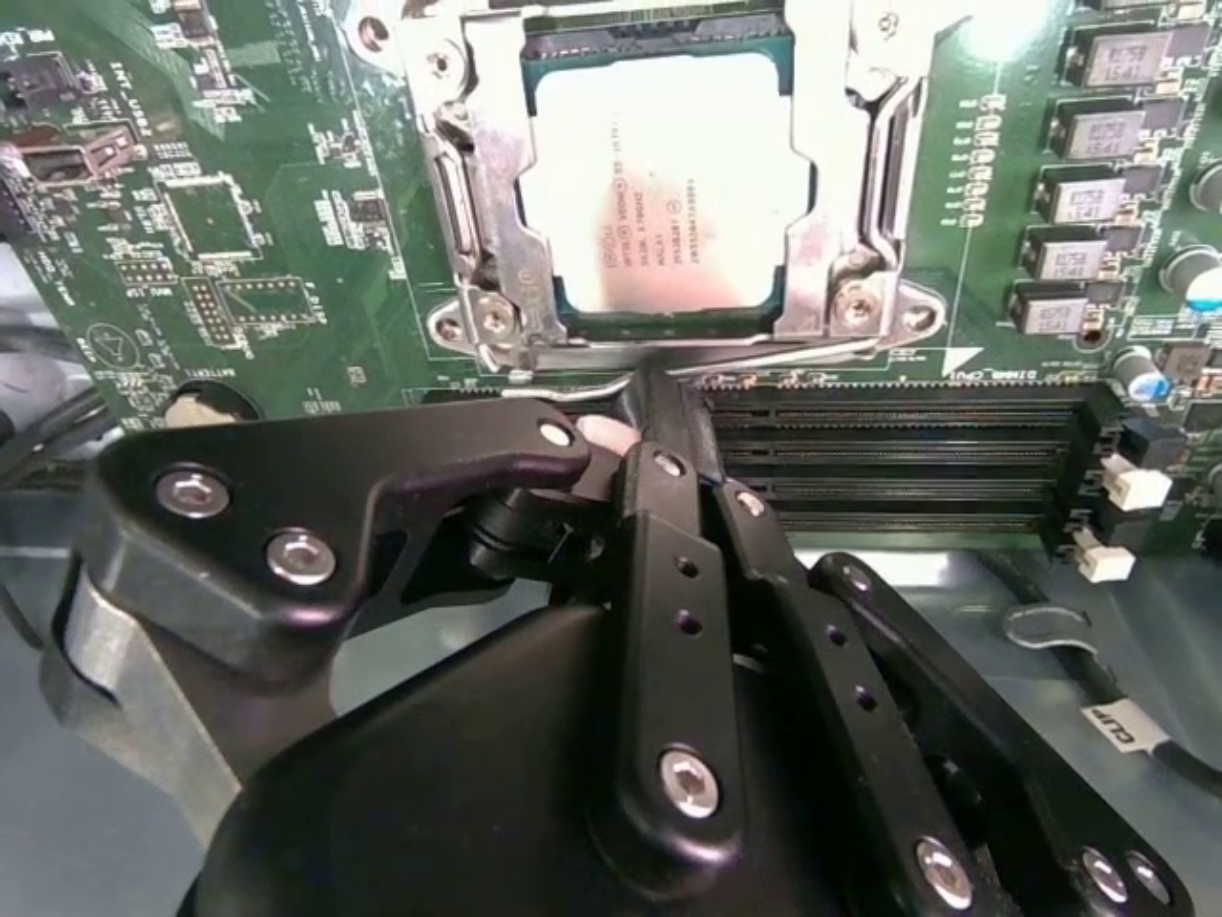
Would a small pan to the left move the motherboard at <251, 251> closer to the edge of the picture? no
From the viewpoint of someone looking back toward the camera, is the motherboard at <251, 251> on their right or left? right
